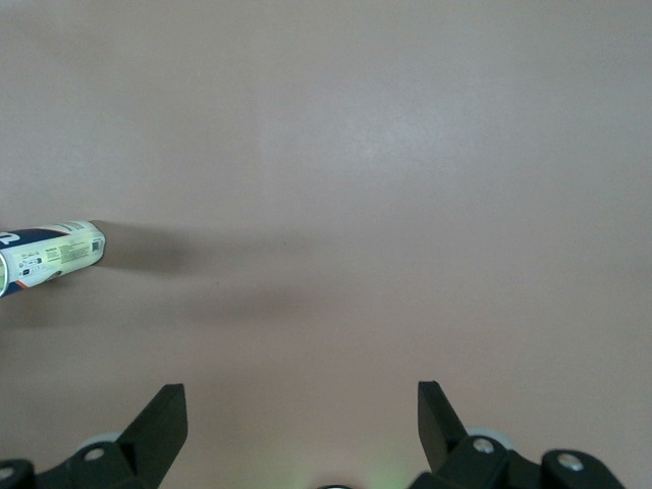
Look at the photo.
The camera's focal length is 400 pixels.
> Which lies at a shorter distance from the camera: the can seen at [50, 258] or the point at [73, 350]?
can seen at [50, 258]
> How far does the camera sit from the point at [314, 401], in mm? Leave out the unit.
682
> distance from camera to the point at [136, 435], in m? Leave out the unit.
0.119
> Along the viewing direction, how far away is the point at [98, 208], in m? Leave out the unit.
0.626
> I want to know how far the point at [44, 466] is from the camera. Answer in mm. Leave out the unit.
699
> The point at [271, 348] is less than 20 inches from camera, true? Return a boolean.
false
